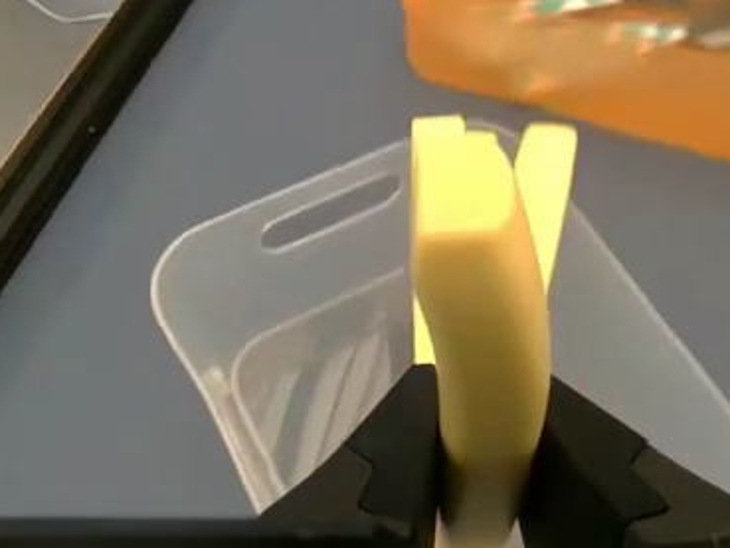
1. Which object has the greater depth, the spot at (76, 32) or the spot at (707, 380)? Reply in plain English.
I think the spot at (76, 32).
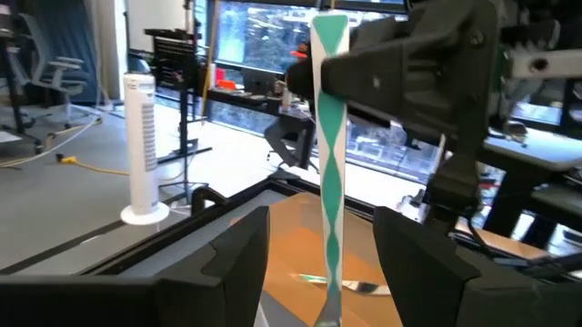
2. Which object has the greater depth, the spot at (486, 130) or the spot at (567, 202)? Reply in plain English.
I think the spot at (567, 202).
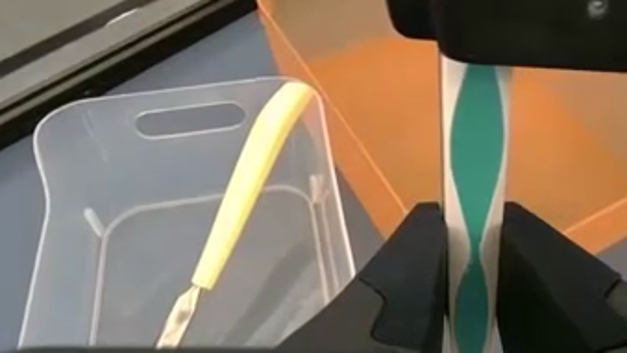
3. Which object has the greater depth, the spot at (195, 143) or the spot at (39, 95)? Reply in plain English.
I think the spot at (39, 95).
